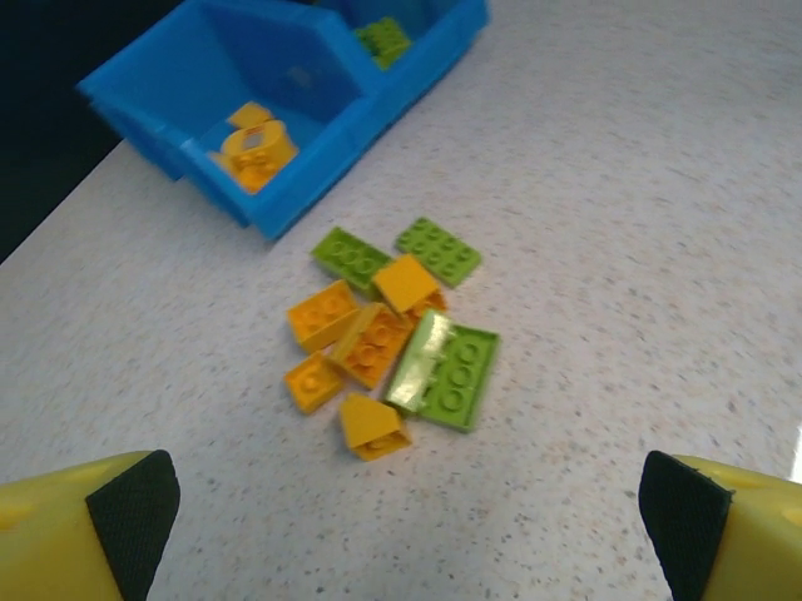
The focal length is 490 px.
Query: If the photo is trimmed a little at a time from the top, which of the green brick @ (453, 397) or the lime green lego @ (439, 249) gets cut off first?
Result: the lime green lego
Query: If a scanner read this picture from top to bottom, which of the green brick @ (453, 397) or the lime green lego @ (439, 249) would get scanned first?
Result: the lime green lego
